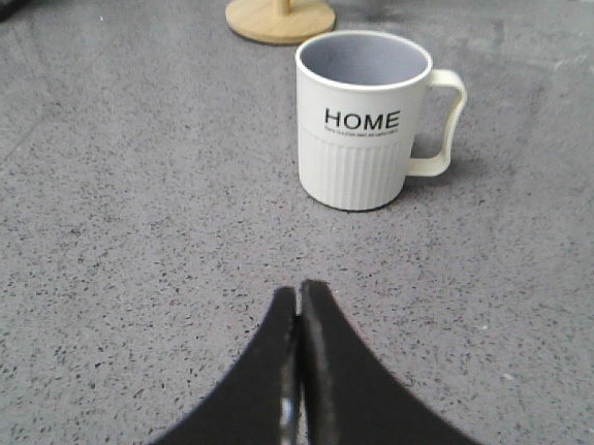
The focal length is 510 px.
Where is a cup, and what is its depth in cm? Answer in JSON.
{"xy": [372, 96], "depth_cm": 28.5}
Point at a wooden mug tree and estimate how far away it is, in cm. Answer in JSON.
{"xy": [277, 17], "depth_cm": 57.7}
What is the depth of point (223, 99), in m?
0.455
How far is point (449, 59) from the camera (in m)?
0.529
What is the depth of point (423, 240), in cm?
32.4
